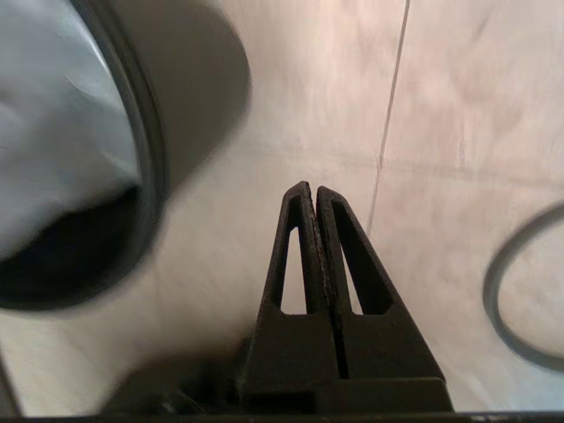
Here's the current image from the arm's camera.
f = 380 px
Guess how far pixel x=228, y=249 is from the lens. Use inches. roughly 20.7 inches
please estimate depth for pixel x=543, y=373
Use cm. roughly 49.1 centimeters
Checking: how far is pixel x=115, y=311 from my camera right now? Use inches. roughly 24.9 inches
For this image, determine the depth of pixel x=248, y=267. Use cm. roughly 53.2 centimeters
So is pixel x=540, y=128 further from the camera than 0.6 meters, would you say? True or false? false
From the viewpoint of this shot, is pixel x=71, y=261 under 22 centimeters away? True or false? false
